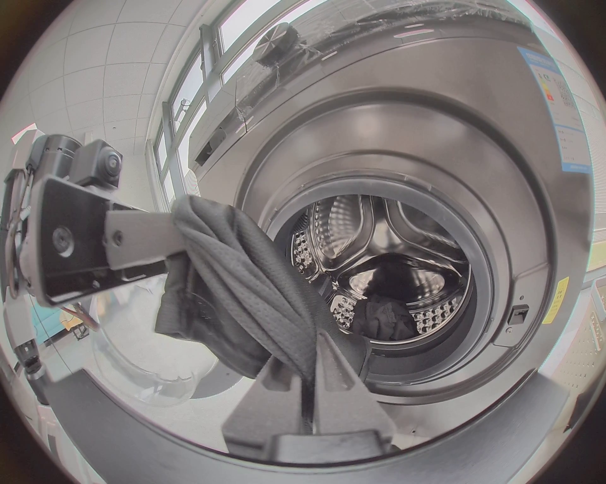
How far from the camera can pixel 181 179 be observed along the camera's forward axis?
79.87 inches

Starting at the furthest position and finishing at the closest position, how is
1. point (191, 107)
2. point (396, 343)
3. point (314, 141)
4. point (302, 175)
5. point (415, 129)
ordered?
point (191, 107), point (396, 343), point (302, 175), point (314, 141), point (415, 129)

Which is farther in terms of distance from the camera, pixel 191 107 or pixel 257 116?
pixel 191 107

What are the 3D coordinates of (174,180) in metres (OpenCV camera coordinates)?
(-1.988, -0.945, 2.022)

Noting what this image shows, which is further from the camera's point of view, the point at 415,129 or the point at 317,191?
the point at 317,191

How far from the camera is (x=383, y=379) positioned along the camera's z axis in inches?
8.11

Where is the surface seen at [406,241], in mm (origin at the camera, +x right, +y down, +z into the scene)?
(272, 0, 389)

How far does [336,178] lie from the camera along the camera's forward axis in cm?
15.4

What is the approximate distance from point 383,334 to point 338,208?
0.35 metres

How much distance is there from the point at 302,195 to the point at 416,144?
4.82 inches

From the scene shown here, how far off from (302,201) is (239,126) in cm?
14.2

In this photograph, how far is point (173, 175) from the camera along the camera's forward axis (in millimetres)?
2008

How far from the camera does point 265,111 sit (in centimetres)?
15.6

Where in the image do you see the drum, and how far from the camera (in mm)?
(354,227), 463 mm

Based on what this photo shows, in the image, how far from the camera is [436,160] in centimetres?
10.0

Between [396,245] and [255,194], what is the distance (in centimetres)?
38.1

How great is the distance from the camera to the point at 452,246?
335mm

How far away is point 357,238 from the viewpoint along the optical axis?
0.47m
